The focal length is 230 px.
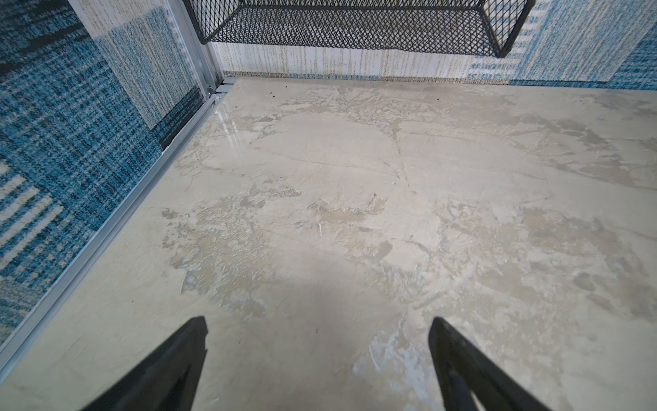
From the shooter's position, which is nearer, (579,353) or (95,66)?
(579,353)

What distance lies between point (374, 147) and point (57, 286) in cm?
36.6

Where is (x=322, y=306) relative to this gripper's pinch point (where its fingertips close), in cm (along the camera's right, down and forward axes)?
(0.6, 2.1, 7.1)

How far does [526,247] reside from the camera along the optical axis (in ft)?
0.602

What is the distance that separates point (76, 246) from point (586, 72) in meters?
0.710

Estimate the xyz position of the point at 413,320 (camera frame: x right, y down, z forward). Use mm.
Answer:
(67, 77, 157)

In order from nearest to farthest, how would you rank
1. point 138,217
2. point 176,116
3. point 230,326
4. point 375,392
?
point 375,392 < point 230,326 < point 138,217 < point 176,116

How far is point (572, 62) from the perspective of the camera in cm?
33.5

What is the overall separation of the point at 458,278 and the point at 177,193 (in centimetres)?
26.7

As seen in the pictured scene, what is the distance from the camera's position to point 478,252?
183mm

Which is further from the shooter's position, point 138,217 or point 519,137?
point 519,137

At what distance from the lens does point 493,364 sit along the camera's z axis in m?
0.069

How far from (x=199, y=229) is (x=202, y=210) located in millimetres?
21

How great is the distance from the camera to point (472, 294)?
0.165 m

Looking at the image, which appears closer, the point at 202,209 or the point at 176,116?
the point at 202,209

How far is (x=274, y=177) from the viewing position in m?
0.246

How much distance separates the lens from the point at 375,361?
144mm

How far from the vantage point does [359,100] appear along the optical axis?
1.081 ft

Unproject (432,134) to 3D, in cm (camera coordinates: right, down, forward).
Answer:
(14.0, -7.3, 27.6)

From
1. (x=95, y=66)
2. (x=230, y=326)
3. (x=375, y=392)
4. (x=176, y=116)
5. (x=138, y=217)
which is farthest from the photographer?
(x=176, y=116)

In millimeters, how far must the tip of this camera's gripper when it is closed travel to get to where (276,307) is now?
81

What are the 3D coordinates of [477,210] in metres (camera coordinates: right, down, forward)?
(0.146, 0.010, 0.207)

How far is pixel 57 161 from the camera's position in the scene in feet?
0.760

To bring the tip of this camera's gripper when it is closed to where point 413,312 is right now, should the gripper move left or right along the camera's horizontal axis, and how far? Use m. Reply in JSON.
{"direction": "right", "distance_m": 0.069}

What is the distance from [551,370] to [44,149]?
1.421 feet

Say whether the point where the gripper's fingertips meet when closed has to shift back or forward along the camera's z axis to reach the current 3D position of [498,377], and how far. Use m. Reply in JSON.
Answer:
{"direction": "back", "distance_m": 0.028}

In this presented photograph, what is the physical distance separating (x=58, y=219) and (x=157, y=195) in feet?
0.344
